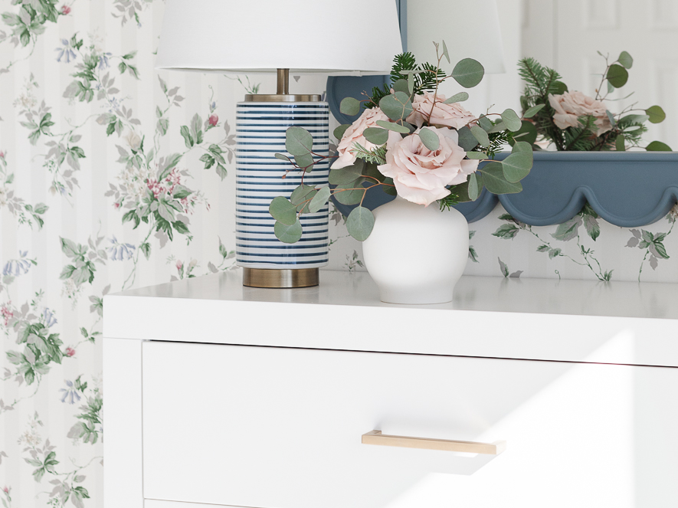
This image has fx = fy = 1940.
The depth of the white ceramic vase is 240 cm.
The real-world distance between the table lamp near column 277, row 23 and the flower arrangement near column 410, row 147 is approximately 24 cm.
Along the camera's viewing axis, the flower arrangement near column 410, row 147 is 237 cm out.
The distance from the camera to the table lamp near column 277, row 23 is 245 cm.
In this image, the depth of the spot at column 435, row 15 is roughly 276 cm.
